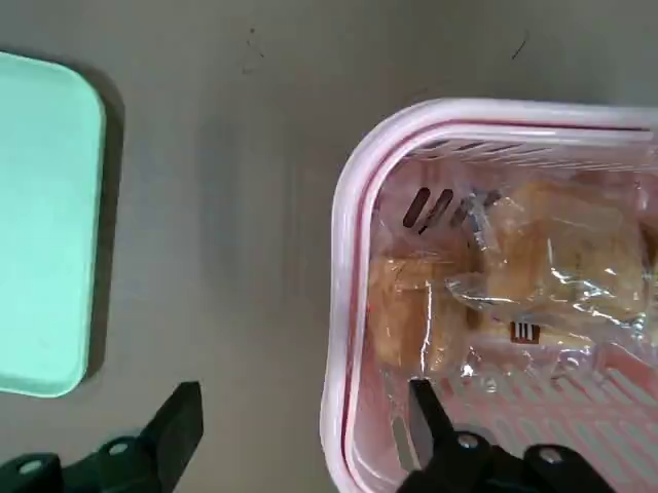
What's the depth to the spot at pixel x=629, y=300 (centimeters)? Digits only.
22.2
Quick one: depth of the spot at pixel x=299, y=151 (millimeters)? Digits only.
300
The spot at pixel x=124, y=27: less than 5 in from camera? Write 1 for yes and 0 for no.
0
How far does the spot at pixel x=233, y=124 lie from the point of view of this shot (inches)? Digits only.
11.7
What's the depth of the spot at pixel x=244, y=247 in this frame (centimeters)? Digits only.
31.6
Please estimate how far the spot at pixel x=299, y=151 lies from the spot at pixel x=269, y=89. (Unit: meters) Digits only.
0.049
